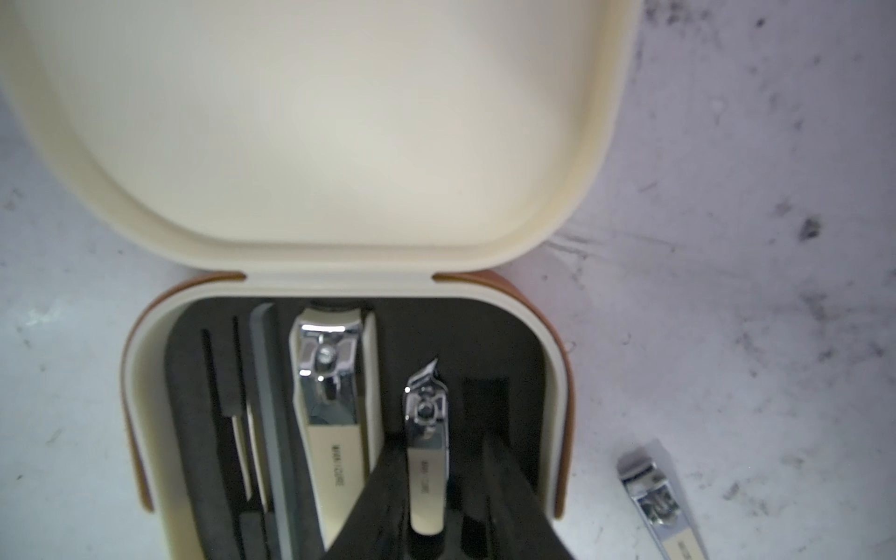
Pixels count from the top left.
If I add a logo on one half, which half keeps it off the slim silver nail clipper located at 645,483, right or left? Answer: Left.
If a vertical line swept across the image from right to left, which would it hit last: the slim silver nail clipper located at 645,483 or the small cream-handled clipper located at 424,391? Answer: The small cream-handled clipper.
